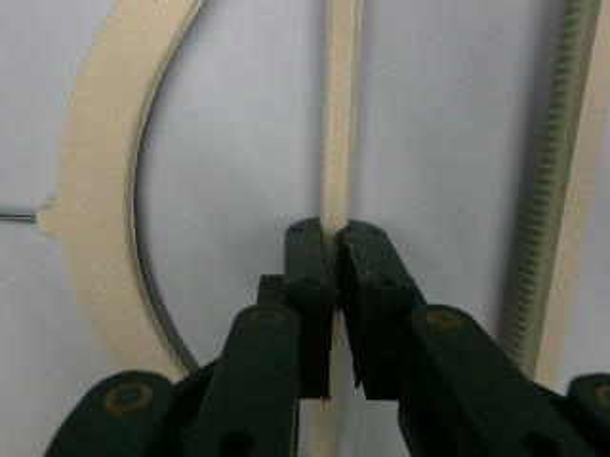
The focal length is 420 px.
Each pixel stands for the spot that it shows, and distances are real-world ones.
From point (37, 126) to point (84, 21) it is three centimetres.
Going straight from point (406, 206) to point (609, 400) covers six centimetres.
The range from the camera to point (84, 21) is nine centimetres.
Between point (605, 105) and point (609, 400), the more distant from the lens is point (605, 105).
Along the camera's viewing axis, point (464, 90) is ten centimetres out.
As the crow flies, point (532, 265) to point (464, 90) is five centimetres.
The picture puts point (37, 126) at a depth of ten centimetres.
